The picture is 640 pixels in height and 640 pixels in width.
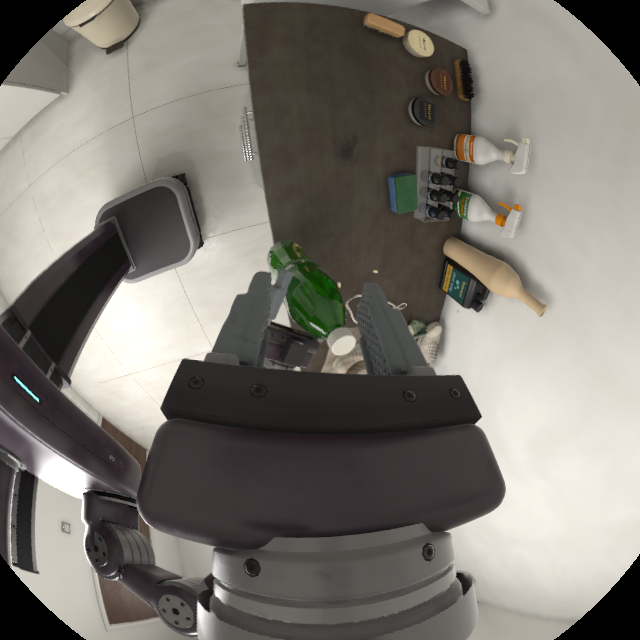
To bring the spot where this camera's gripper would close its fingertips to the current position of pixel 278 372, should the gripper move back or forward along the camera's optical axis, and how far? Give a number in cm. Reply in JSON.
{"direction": "back", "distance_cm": 8.6}

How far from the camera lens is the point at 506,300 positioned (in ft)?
1.842

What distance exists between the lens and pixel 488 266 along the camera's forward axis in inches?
20.47

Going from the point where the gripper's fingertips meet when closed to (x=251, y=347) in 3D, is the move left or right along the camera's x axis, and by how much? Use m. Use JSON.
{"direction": "left", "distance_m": 0.023}

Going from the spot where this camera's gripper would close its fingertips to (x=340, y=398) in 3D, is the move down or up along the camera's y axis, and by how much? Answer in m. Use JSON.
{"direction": "down", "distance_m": 0.037}

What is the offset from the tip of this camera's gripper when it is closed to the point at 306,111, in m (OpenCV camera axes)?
(-0.024, -0.393, 0.190)

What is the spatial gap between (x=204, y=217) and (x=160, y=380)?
1.287 m

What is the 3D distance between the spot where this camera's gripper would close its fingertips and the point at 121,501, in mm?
443

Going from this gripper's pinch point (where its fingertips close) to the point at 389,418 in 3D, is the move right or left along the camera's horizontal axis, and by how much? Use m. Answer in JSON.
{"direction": "right", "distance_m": 0.021}

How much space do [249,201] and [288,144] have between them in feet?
2.583

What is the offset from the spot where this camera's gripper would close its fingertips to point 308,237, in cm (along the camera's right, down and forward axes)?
(-2.4, -17.2, 36.9)

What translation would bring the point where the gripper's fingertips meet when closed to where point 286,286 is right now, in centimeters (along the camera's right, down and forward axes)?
(-4.5, -3.2, 18.4)

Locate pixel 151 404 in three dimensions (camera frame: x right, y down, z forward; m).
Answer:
(-1.479, 0.741, 1.643)

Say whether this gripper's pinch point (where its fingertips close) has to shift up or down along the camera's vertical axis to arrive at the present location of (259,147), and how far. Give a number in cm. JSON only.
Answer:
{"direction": "up", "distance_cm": 31.5}

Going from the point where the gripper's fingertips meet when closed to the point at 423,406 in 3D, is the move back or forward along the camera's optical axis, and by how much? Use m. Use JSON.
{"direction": "back", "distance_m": 0.091}

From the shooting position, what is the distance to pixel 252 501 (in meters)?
0.036

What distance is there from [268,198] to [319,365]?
56.1cm

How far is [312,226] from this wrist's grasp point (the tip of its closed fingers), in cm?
40.6

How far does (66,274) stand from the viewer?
379 millimetres

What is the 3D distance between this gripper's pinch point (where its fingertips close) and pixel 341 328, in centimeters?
13.1
